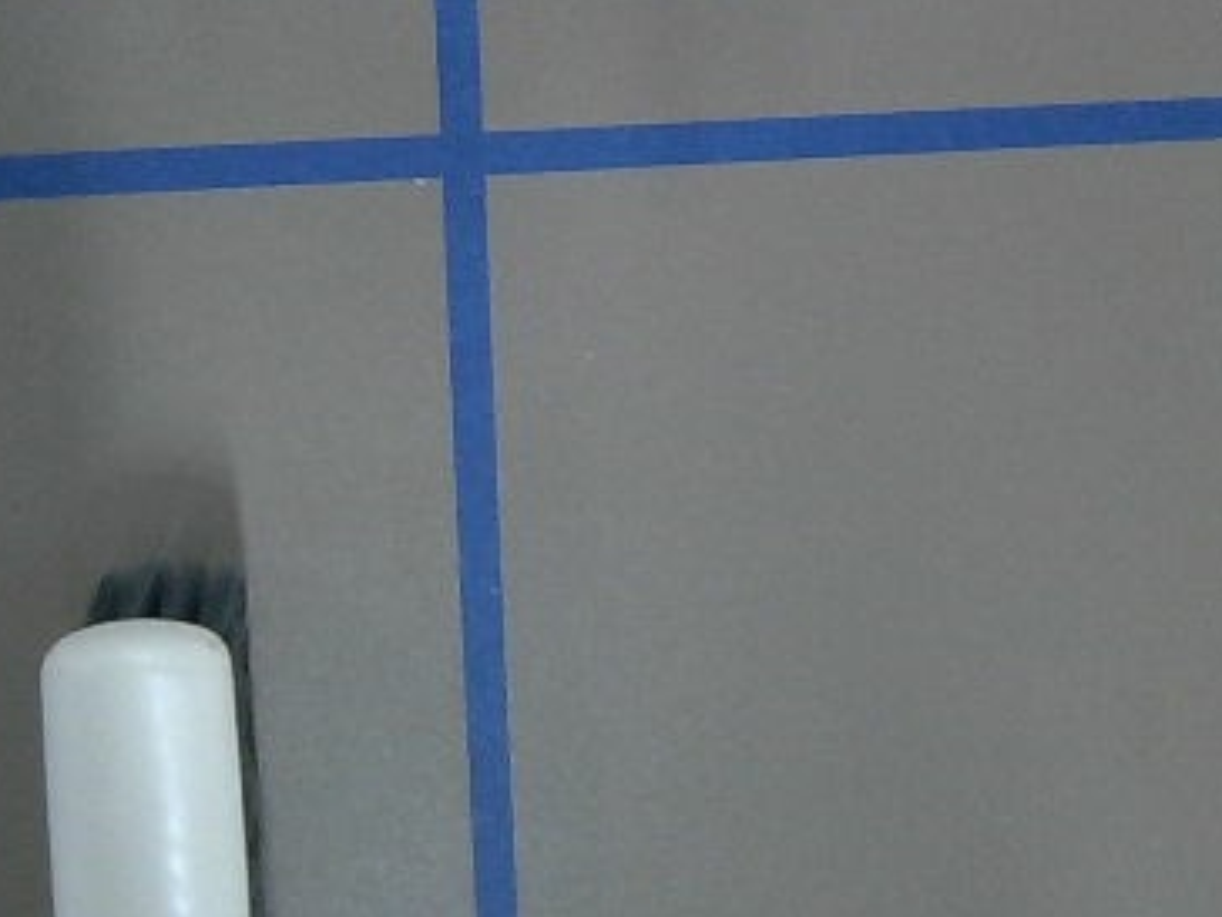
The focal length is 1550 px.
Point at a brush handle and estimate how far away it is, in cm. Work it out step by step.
Pixel: (149, 885)
Opposite edges: (56, 887), (247, 875)
Span in pixels = √((247 - 56)² + (887 - 875)²) = 191 px
True span ≈ 3.7 cm
Distance = focal length · true span / span in pixels = 1550 · 3.7 / 191 = 30.0 cm
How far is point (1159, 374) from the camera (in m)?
0.372
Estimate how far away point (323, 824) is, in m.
0.367
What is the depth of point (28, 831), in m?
0.362
